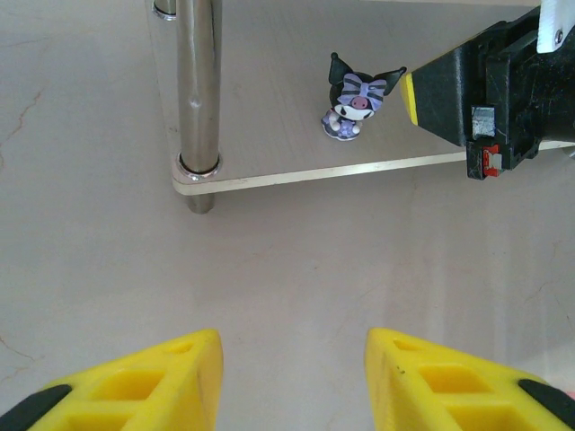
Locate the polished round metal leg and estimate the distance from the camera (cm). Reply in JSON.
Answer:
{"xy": [198, 90], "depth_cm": 17.5}

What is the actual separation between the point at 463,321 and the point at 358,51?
26.6 cm

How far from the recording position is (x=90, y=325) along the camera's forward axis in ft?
0.812

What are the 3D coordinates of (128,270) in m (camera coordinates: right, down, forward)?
(-0.122, 0.043, 0.269)

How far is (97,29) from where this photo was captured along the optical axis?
36.4 centimetres

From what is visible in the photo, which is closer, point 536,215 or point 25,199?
point 25,199

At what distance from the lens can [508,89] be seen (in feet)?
0.517

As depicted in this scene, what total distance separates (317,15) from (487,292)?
31.2cm

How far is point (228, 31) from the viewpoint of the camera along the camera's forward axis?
0.309m

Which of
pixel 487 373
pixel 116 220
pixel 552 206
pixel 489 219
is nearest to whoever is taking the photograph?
pixel 487 373

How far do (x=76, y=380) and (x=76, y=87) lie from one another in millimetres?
342

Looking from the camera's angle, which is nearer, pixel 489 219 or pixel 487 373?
pixel 487 373

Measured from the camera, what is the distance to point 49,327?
0.242 m

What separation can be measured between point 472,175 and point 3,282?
317 mm

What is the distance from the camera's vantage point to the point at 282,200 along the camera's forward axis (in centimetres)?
32.3

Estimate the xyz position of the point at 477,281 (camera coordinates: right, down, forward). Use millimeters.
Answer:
(178, 63, 331)

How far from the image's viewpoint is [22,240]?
0.262m

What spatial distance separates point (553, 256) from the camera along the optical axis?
363 millimetres
